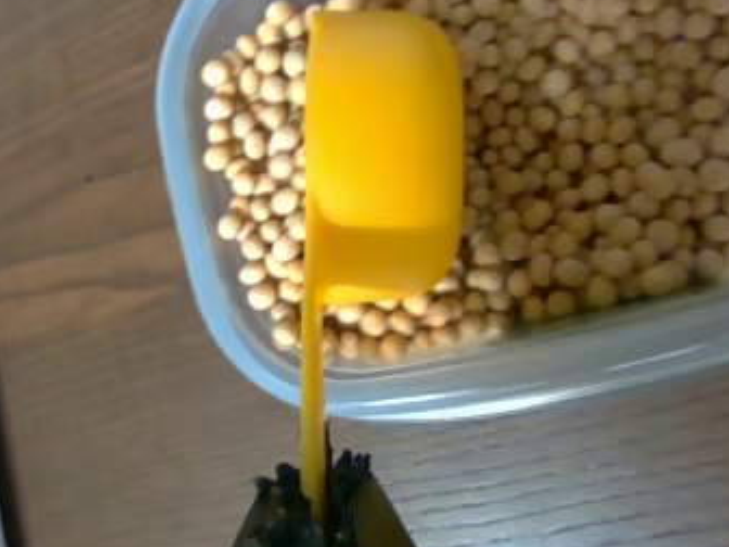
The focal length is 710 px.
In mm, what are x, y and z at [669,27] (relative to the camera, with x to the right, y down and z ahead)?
(67, -55, 163)

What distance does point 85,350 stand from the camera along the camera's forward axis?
0.264 metres

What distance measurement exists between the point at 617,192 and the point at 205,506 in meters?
0.172

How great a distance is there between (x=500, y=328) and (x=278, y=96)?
7.8 cm

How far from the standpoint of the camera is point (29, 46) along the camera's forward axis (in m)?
0.278

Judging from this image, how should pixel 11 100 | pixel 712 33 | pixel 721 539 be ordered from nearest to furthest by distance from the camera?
pixel 712 33
pixel 721 539
pixel 11 100

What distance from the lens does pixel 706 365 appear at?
0.135m

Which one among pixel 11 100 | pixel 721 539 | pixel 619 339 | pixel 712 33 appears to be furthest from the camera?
pixel 11 100

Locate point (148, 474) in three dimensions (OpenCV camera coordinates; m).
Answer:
(-0.080, 0.074, 0.253)

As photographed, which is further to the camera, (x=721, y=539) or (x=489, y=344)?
(x=721, y=539)

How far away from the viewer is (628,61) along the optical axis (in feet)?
0.558

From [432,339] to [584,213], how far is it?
4.5 cm

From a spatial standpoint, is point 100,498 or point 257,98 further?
point 100,498

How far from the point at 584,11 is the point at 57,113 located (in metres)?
0.202

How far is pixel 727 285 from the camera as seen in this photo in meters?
0.155

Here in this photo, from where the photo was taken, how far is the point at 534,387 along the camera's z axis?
0.468 feet

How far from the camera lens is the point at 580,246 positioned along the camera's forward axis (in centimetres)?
16.4

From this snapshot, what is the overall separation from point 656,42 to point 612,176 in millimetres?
32

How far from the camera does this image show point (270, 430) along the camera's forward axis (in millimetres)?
237

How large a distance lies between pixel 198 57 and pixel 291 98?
0.025 meters

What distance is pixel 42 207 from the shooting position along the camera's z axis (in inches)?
10.76

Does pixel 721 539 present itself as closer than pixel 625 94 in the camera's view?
No

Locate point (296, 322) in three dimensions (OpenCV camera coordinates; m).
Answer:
(-0.016, 0.012, 0.166)
